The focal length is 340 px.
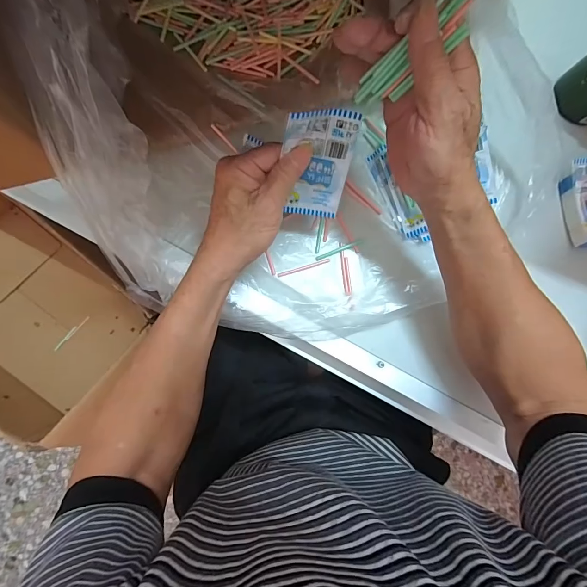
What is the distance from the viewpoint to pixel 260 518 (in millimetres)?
280

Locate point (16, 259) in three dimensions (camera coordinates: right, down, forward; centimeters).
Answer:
(-56.4, -7.1, 70.8)

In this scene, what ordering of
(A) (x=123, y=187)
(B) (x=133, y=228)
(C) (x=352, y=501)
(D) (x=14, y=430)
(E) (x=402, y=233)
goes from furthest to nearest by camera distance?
1. (D) (x=14, y=430)
2. (E) (x=402, y=233)
3. (B) (x=133, y=228)
4. (A) (x=123, y=187)
5. (C) (x=352, y=501)

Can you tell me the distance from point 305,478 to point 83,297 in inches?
25.81

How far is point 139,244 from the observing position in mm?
371

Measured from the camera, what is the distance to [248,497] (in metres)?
0.30

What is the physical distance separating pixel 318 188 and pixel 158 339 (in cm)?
20.3

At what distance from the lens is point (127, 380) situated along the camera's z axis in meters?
0.30

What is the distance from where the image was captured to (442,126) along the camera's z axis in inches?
8.94

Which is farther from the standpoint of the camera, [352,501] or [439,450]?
[439,450]

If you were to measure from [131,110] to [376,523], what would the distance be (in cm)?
42.7

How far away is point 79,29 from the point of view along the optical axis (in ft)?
0.78

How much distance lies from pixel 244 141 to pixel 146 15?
0.586ft

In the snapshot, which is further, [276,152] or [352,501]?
[276,152]

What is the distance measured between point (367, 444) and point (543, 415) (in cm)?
17.5

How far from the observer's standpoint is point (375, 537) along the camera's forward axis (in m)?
0.23

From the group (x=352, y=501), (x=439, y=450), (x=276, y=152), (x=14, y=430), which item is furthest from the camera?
(x=439, y=450)

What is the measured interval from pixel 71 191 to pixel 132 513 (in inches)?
11.12

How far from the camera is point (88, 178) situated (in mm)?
301

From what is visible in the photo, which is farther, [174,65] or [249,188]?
[174,65]

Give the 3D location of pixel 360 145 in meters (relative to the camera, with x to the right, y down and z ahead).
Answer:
(0.083, -0.182, 0.411)

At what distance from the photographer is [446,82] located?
222mm

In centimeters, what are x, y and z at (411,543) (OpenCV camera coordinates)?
(8.9, 18.8, 25.0)
